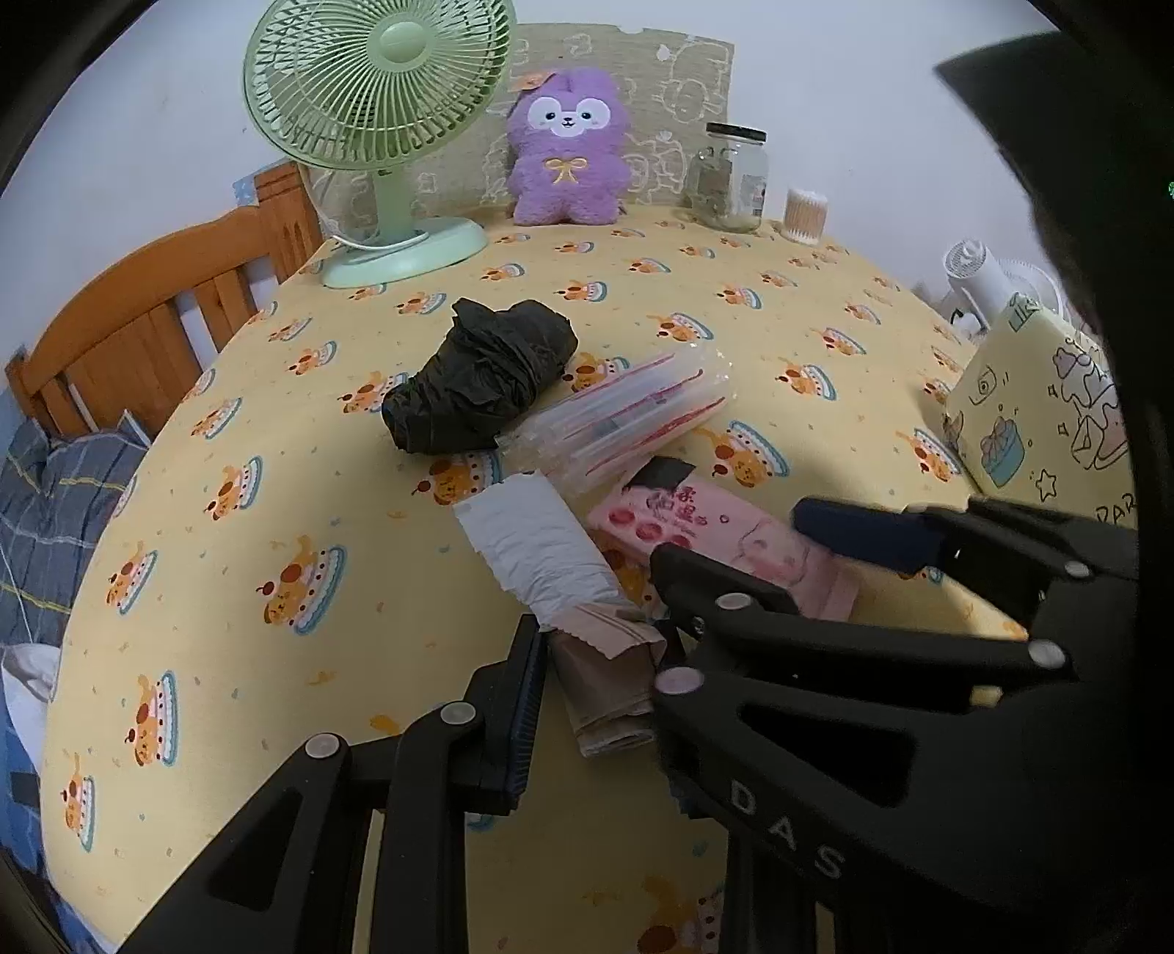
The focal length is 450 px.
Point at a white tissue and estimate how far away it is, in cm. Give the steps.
Position in the image: (519, 525)
Edges: (499, 583), (580, 526)
Apparent size = √((580 - 499)² + (583 - 526)²) = 99 px
Real size ≈ 2.9 cm
Depth = focal length × real size / apparent size = 450 × 2.9 / 99 = 13.2 cm
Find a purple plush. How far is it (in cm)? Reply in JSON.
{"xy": [564, 127], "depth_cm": 35.2}
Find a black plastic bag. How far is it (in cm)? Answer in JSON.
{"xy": [495, 362], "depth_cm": 17.1}
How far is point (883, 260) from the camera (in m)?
0.580
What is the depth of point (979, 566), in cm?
8.7
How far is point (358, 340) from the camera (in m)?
0.249
